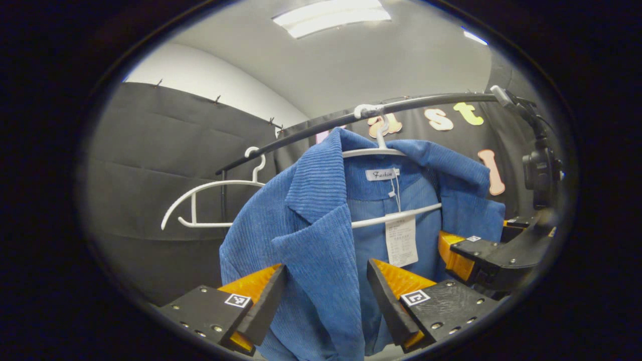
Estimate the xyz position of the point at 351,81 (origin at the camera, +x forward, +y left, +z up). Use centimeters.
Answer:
(211.3, -49.6, 188.6)

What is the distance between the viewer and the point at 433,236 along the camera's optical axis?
7.28 inches

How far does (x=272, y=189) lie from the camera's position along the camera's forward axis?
0.16 m

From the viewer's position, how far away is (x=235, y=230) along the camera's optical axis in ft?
0.45

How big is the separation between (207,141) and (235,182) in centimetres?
85.1

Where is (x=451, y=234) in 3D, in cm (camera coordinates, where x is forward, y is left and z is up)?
(16.1, -18.5, -8.4)

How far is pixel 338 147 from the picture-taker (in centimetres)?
15.3

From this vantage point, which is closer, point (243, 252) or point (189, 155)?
point (243, 252)

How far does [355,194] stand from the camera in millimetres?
200

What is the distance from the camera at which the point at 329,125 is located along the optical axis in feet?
0.86

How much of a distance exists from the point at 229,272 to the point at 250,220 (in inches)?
2.72

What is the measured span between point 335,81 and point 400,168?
265.5cm

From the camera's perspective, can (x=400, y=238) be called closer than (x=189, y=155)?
Yes

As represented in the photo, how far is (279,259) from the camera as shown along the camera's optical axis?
132 millimetres

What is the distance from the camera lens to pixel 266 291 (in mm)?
86

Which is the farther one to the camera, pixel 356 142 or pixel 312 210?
pixel 356 142

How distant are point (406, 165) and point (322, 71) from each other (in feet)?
8.27
